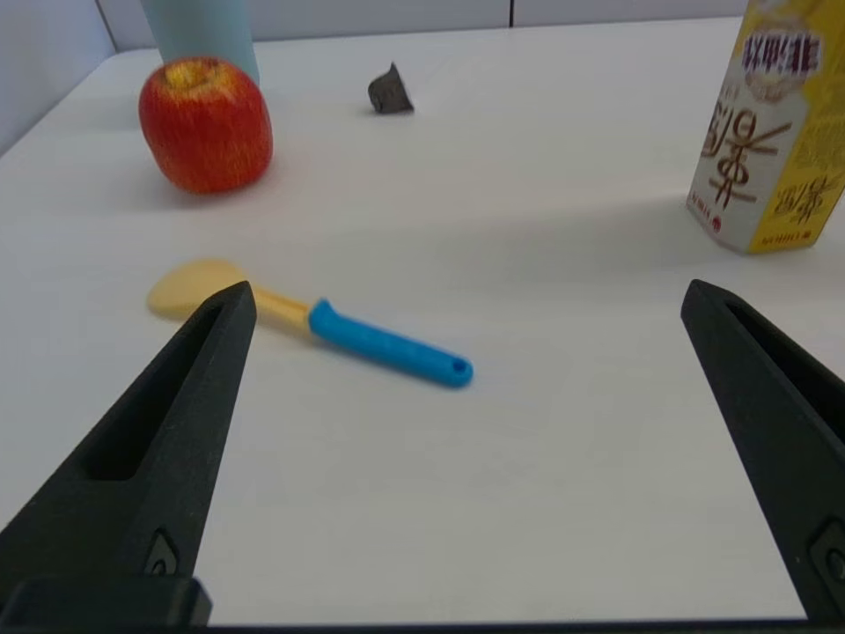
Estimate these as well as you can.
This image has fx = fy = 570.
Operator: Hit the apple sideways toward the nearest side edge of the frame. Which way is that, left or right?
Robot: left
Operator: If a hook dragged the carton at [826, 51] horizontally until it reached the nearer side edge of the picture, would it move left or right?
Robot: right
